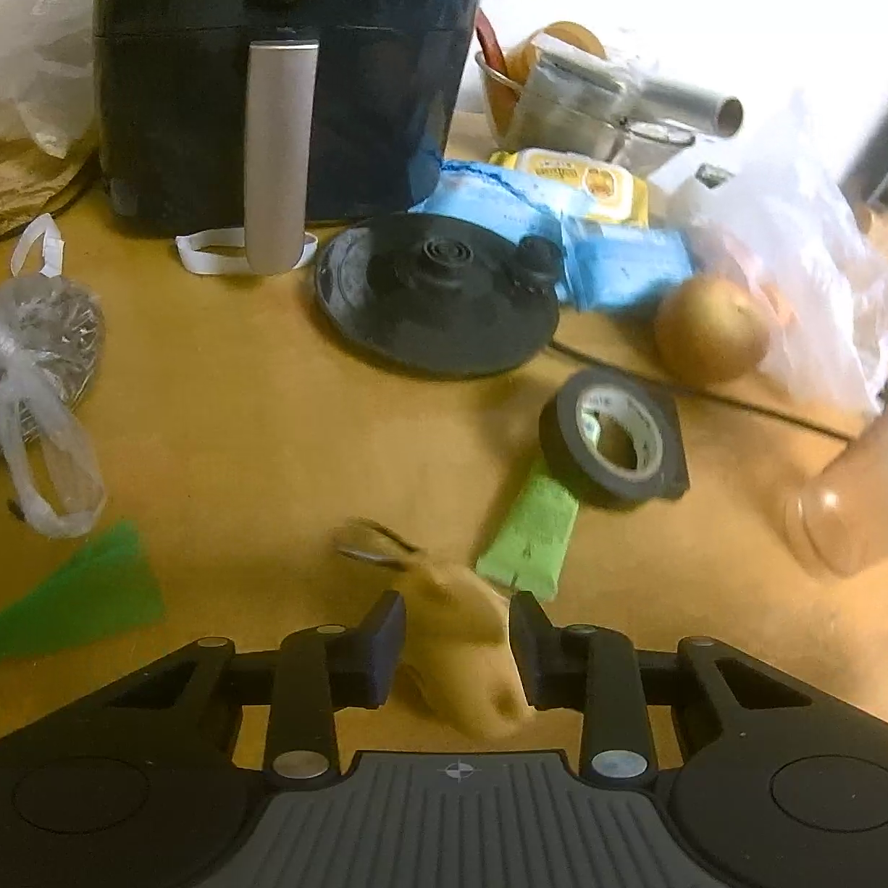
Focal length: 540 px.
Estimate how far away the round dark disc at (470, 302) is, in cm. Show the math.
Actual span ≈ 13.8 cm
Edge pixels: (316, 268), (557, 322)
Span in pixels = √((557 - 316)² + (322 - 268)²) = 247 px
Depth = focal length × actual span / span in pixels = 540 × 13.8 / 247 = 30.2 cm
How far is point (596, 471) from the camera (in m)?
0.221
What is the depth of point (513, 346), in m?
0.275
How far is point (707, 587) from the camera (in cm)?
23.9
